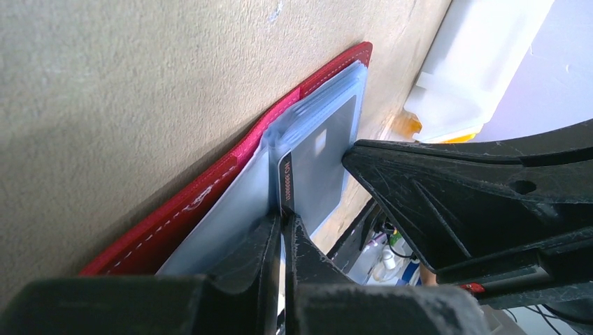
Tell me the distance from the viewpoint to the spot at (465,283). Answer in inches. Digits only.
5.9

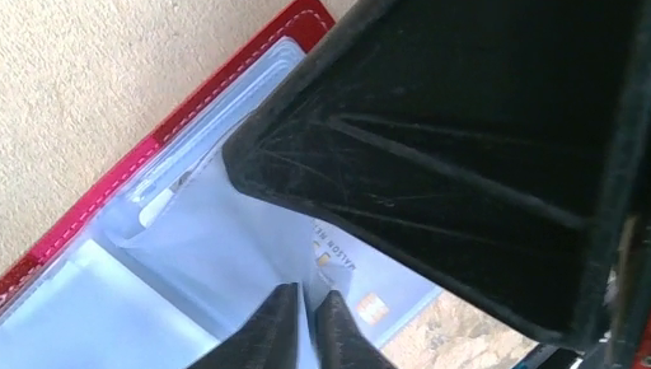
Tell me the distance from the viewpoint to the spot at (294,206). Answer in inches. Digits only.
4.5

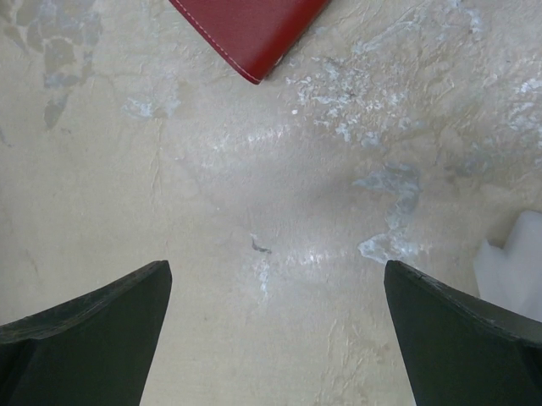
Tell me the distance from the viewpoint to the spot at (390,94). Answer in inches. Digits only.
6.8

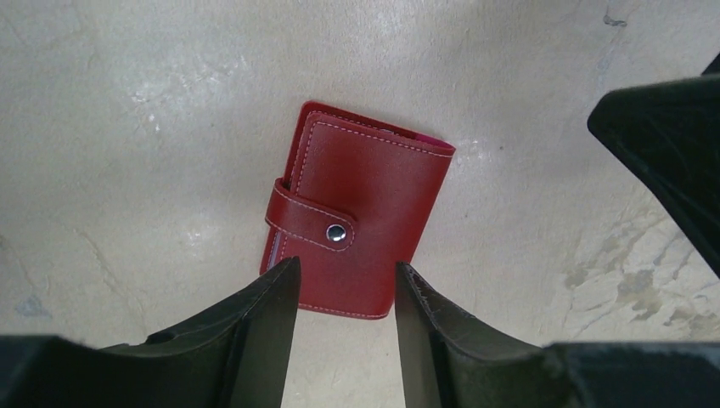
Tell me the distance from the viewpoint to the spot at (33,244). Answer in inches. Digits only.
7.5

